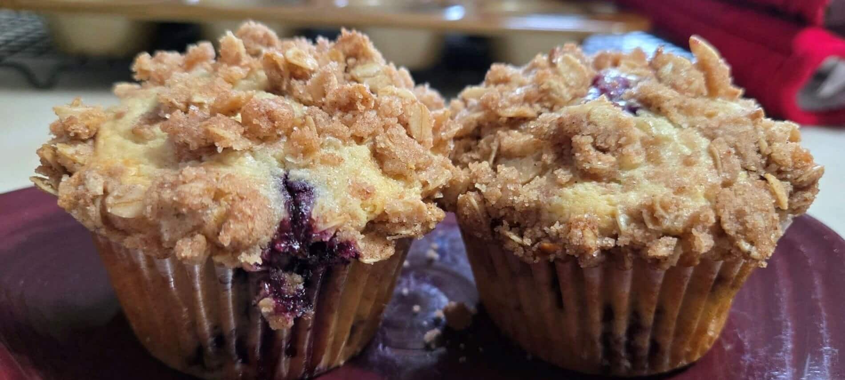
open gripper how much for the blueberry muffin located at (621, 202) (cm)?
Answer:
7.3
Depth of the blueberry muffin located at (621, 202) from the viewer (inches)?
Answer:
6.1
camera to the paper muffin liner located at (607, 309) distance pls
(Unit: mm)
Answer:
172
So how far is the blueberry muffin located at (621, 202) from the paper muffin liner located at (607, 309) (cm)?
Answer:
2.8
